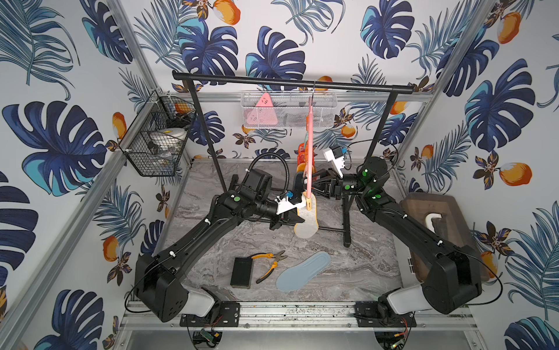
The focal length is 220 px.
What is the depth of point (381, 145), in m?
1.196
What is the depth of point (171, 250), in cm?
44.1
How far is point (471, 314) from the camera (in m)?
0.765
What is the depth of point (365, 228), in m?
0.977
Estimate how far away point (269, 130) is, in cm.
113.2
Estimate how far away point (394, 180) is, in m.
1.165
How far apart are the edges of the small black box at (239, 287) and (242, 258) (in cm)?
10.4
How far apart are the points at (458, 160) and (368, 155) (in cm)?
40.2
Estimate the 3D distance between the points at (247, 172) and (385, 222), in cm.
39.1
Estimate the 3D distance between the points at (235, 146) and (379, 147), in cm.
80.2
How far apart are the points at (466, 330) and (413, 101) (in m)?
0.911
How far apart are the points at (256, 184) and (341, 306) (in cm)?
56.5
